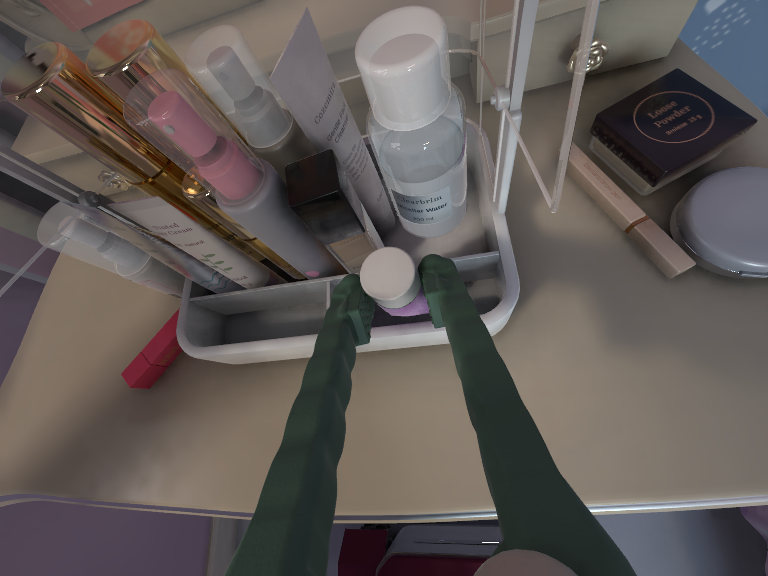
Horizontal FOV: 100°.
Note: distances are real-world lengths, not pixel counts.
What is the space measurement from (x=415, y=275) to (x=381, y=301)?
0.020 metres

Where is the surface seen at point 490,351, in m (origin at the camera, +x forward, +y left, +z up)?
(0.093, -0.031, -0.018)

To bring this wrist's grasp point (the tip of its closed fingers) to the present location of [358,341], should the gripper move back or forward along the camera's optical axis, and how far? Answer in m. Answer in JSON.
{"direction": "back", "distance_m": 0.029}

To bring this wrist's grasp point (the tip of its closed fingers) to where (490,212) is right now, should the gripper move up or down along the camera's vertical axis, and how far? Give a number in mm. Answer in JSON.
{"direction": "up", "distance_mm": 54}

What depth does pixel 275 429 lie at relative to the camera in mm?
262

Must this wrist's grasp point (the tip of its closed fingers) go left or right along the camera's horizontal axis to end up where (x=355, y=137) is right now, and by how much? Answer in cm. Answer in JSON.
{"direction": "left", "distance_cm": 2.5}

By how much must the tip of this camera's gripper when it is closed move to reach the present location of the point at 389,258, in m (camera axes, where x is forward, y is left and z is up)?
(-0.016, 0.004, 0.014)

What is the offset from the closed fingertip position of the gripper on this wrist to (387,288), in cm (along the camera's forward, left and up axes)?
(-2.0, 0.5, 0.0)

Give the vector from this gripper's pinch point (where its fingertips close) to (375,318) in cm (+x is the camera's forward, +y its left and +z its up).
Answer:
(9.5, 1.3, -2.6)

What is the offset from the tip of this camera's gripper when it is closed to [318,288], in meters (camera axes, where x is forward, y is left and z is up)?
(0.082, 0.058, -0.001)

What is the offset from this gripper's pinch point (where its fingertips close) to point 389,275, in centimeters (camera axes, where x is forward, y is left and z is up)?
(-1.9, 0.4, 0.6)

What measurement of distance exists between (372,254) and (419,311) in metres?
0.053

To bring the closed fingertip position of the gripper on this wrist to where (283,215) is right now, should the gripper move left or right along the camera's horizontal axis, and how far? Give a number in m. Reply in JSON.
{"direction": "left", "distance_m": 0.063}

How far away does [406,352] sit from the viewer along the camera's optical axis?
0.843ft

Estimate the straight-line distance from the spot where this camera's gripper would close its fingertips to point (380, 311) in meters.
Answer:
0.099

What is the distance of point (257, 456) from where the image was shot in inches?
10.15

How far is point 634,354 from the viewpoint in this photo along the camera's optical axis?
21.9 centimetres

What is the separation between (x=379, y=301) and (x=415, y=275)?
2.1 centimetres

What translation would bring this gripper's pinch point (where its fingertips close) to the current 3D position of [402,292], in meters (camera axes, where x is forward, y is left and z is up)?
(-0.022, -0.002, -0.002)

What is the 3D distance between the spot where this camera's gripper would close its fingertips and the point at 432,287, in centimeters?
3.7
